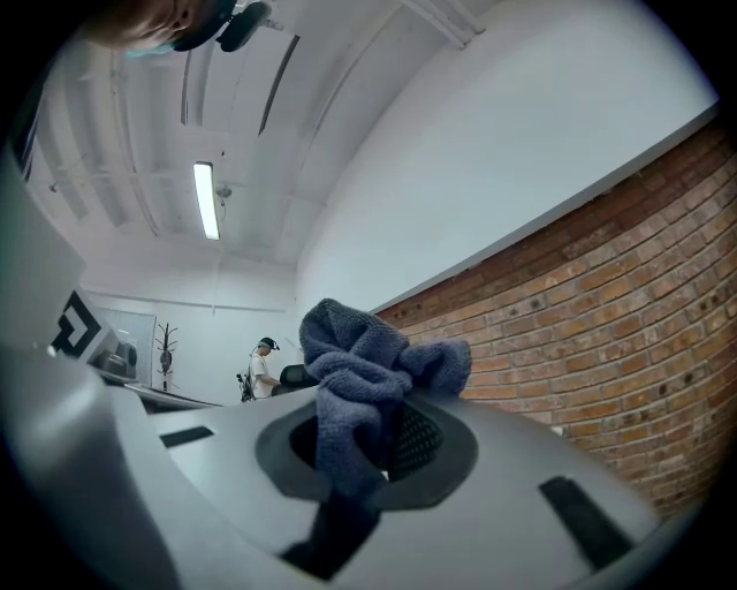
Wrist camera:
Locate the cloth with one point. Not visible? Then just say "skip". [363, 369]
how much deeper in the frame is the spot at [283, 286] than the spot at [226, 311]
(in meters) 0.79
